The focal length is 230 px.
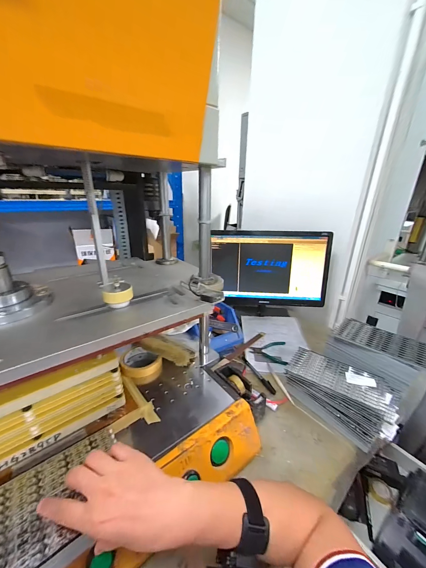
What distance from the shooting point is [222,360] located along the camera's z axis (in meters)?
0.669

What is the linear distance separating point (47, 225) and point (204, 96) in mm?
2098

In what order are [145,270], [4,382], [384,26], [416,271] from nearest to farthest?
[4,382], [145,270], [384,26], [416,271]

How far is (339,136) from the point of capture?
0.817 metres

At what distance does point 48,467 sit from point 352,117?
115.1 centimetres

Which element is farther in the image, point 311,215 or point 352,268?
point 311,215

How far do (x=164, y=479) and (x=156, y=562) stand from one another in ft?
0.548

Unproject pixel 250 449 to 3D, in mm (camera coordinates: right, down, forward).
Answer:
(71, 313, 433)

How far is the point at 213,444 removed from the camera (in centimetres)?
39.4

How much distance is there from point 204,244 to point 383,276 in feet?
3.551

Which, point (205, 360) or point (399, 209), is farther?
point (399, 209)

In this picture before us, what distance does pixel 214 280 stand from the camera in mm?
517

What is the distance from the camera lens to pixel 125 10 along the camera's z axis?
0.804ft

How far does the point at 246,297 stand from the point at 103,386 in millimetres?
643

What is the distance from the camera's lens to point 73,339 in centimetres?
31.0

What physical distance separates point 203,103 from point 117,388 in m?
0.454

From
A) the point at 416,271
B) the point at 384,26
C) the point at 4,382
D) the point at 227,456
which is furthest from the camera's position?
the point at 416,271

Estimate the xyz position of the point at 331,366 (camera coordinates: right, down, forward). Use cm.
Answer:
(29.7, 20.8, 57.5)

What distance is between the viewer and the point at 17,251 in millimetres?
1824

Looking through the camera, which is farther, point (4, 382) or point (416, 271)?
point (416, 271)

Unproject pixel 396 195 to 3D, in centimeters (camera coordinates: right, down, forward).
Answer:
(77.8, -37.8, 97.2)

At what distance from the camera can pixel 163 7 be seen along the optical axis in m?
0.250

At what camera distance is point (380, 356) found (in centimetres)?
53.3
